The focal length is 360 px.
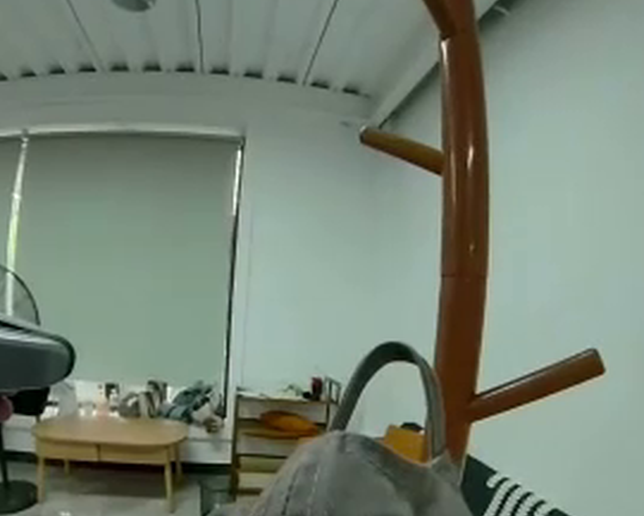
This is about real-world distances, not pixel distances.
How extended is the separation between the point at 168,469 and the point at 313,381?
109.4 cm

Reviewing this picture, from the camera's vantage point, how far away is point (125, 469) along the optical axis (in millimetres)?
2083

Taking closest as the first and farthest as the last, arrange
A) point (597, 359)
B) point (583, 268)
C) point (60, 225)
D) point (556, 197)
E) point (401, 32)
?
point (597, 359) < point (583, 268) < point (556, 197) < point (401, 32) < point (60, 225)

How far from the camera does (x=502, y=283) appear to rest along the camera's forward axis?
4.841 ft

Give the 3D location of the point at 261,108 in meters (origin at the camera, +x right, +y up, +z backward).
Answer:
(-0.425, 1.094, -2.632)

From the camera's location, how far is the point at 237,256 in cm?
256.1

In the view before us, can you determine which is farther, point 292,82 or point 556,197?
point 292,82

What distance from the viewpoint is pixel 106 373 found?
2328 millimetres

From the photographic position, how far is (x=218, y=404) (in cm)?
236.3

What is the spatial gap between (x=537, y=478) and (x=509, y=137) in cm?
140.5

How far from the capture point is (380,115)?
2713 mm

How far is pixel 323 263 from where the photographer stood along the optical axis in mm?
2672

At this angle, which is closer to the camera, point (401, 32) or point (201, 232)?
point (401, 32)

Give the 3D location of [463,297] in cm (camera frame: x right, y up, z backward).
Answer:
(9.4, -2.3, -23.3)

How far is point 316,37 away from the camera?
2.18 m

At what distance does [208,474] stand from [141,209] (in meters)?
2.02

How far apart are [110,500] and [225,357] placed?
1.27 meters

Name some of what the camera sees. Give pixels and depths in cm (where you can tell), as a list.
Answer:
- grey cap (335,505)
- pole (463,170): 24.9 cm
